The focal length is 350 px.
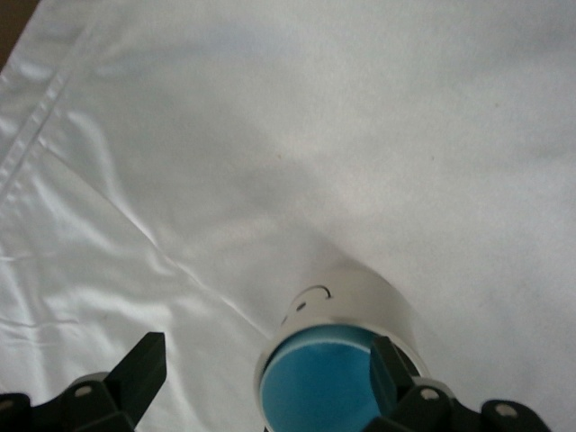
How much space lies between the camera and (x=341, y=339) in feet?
0.550

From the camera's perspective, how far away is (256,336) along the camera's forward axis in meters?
0.282

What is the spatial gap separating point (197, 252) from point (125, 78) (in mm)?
141

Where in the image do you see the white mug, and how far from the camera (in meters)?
[351,298], 0.201 meters

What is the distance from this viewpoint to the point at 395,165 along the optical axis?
0.232m

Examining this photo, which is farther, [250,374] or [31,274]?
[31,274]

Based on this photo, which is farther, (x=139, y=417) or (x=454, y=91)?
(x=454, y=91)

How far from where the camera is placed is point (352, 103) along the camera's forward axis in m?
0.230

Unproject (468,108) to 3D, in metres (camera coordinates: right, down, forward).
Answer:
(0.111, -0.070, 0.216)

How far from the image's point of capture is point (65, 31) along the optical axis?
260 millimetres

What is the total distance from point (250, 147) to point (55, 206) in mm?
183

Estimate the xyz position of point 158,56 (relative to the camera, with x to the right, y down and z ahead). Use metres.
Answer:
(-0.095, -0.118, 0.250)

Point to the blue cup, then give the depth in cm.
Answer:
[315, 388], 20.2 cm

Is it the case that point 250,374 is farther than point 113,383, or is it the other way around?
point 250,374

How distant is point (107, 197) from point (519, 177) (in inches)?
11.86

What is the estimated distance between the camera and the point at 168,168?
266 millimetres

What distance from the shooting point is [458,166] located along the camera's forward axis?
0.225 m

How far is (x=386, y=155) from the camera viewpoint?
23.2cm

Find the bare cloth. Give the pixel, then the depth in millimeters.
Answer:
(271, 135), 245 millimeters

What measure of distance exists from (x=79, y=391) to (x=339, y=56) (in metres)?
0.221
